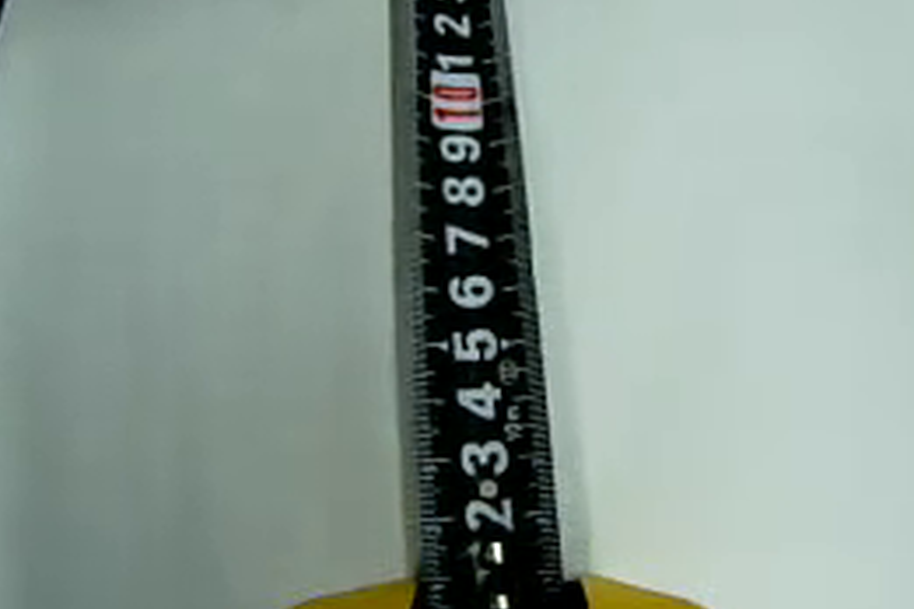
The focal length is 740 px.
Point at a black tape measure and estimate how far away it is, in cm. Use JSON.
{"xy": [485, 512], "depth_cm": 11.0}
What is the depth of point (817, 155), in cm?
15.4
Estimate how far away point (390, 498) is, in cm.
13.4
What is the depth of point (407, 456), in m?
0.136
